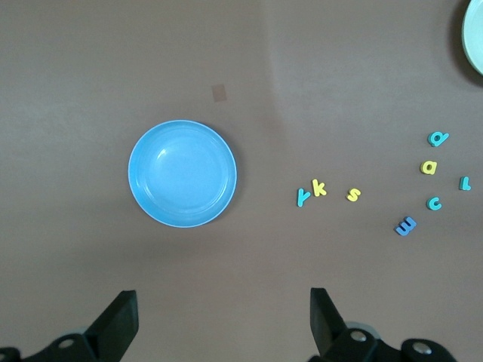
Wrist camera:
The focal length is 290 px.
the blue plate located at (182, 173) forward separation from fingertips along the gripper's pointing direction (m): 0.395
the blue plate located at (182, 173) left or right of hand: left
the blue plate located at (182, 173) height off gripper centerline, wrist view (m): up by 0.049
